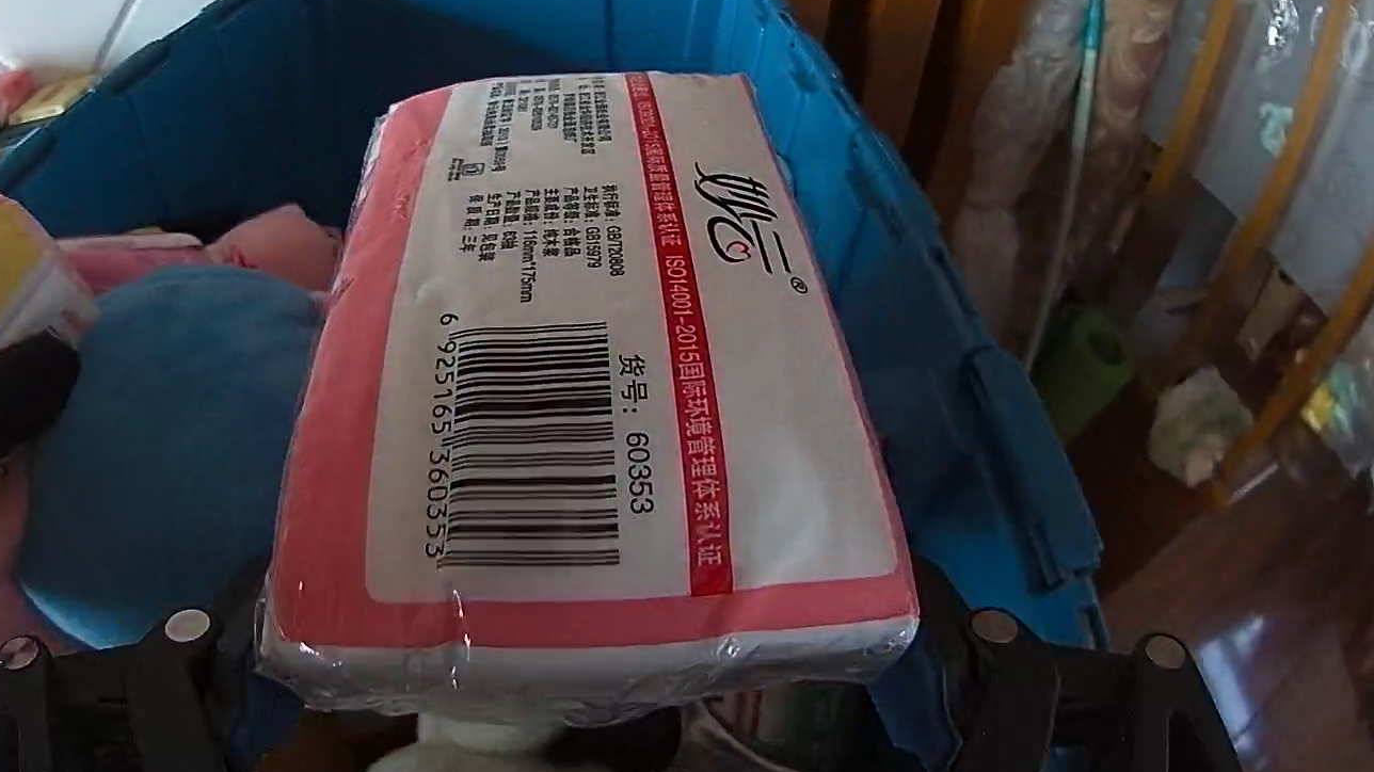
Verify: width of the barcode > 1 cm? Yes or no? yes
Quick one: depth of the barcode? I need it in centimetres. 8.0 cm
